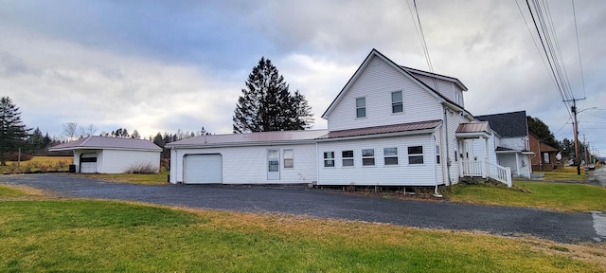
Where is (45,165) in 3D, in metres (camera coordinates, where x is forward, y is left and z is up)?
(37.38, 30.41, -3.42)

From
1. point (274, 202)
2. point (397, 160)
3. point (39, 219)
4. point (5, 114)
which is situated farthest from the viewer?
point (5, 114)

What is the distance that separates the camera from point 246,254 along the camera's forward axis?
213 inches

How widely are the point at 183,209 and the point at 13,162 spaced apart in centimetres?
5111

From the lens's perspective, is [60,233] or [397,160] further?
[397,160]

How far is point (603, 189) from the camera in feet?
62.2

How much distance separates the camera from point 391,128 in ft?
56.3

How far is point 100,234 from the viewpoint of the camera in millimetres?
6406

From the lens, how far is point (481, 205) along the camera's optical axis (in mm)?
12469

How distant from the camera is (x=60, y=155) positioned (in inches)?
2151

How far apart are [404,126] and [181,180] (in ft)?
52.4

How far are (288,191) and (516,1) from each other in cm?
1254

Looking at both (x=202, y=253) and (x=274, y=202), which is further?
(x=274, y=202)

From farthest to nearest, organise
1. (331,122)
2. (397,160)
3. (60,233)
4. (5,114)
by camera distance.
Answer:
(5,114)
(331,122)
(397,160)
(60,233)

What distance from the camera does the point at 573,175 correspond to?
34.1 metres

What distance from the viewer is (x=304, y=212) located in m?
10.2

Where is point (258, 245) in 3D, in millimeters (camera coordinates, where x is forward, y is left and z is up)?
(6020, 857, -2066)

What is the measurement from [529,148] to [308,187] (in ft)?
113

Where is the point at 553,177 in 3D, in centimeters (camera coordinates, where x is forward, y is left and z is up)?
(3111, -2466, -406)

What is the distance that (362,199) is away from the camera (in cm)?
1390

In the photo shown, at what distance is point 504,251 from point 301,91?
148 feet

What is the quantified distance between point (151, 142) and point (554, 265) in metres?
42.7
